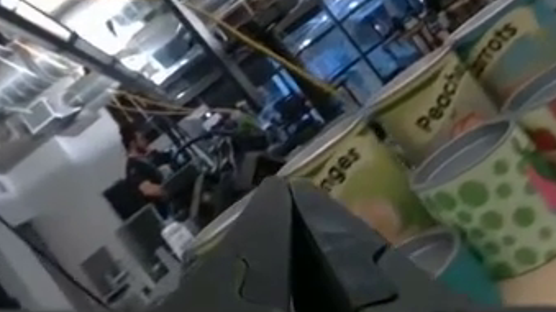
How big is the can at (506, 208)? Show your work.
Physical size ≈ 8.0 cm
Endpoints: (452, 142), (549, 259)
Apparent size = √((549 - 452)² + (259 - 142)²) = 152 px
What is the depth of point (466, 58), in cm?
34.5
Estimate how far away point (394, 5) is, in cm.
514.6
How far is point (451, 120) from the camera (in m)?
0.319
